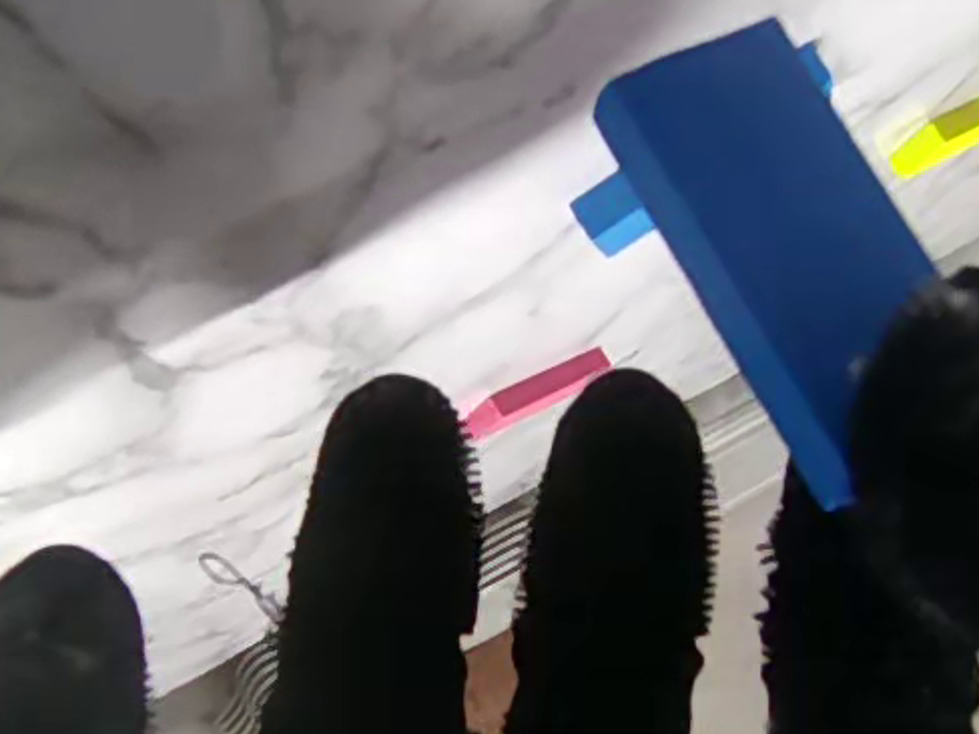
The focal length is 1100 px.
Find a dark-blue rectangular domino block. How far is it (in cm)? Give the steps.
Pixel: (767, 249)
Opposite edges: (705, 309), (889, 195)
Size in the image = √((889 - 705)² + (309 - 195)²) = 216 px
Physical size ≈ 1.9 cm
Depth = focal length · physical size / size in the image = 1100 · 1.9 / 216 = 9.7 cm
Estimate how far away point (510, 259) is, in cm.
18.3
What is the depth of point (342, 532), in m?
0.096
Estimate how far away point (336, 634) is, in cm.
9.5
